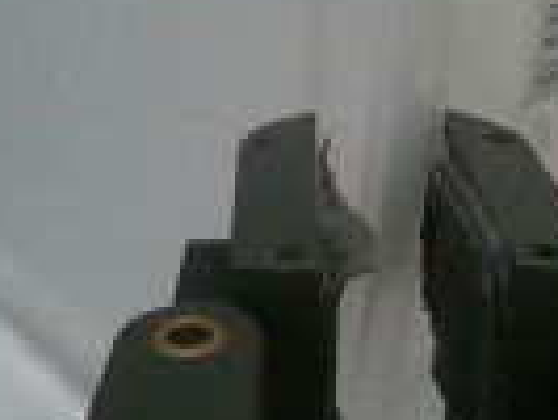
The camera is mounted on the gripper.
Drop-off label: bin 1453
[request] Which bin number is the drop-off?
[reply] Bin 1453
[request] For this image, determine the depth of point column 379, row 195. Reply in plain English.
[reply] 108 mm, roughly.
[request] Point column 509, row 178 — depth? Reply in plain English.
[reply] About 90 mm from the camera.
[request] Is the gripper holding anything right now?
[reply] Nothing clearly gripped, jaws are open
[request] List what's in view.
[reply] Two dark gripper jaws with worn grey pads, pale translucent and white surfaces behind them, and a bit of dark printing at the edge.
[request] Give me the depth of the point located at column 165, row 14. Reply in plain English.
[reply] Close to 141 mm.
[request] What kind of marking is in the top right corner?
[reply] Black barcode-like print
